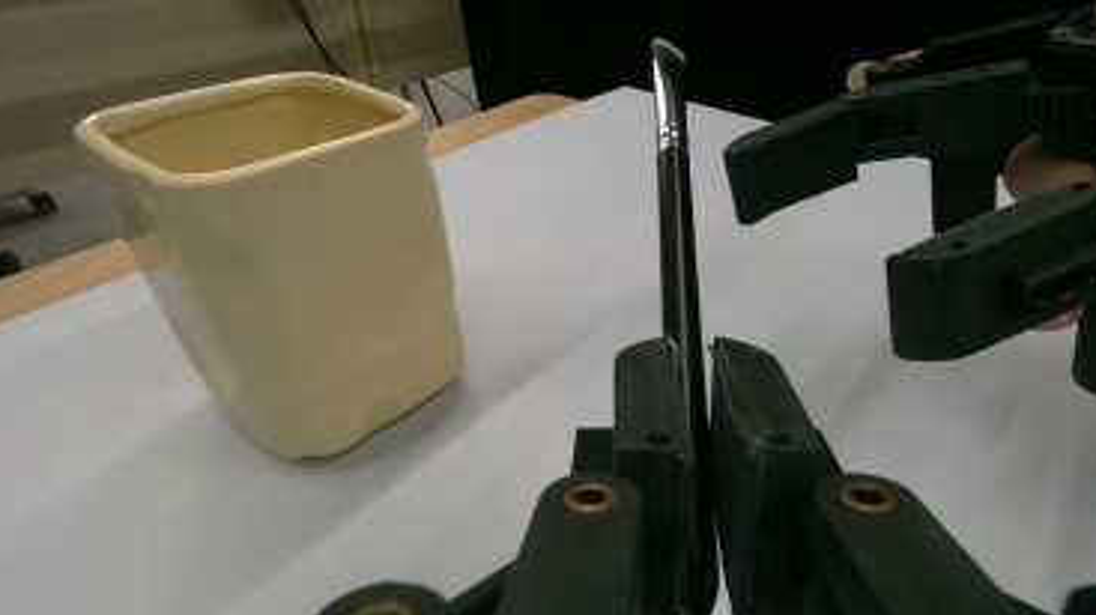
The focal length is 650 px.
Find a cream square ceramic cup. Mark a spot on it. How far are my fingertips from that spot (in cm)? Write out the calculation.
Where the fingertips would meet: at (680, 401), depth ≈ 11.4 cm
Cream square ceramic cup: at (267, 171), depth ≈ 16.7 cm
Forward = object depth − fingertip depth = 16.7 − 11.4 = 5.3 cm
Right of the fingertips ≈ -10.2 cm
Down from the fingertips ≈ -5.6 cm
Straight-line distance = √(forward² + right² + down²) = √(5.3² + (-10.2)² + (-5.6)²) = 12.8 cm
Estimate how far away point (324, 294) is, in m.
0.19
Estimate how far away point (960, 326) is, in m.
0.12
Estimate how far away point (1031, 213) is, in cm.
11.4
